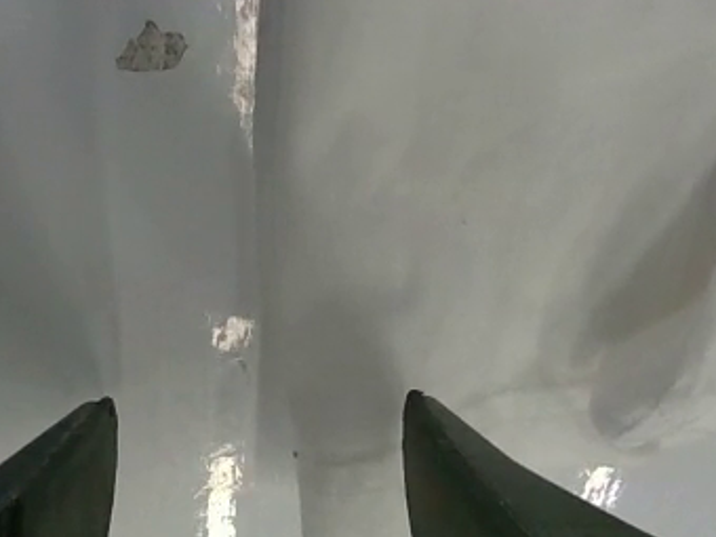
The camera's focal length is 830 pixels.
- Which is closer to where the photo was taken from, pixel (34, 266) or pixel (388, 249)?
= pixel (34, 266)
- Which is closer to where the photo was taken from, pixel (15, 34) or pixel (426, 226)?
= pixel (15, 34)
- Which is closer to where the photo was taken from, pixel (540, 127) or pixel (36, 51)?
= pixel (36, 51)
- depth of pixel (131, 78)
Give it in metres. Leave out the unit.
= 0.129
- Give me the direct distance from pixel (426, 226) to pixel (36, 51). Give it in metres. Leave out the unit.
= 0.077
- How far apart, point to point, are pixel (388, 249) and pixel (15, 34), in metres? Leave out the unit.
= 0.076
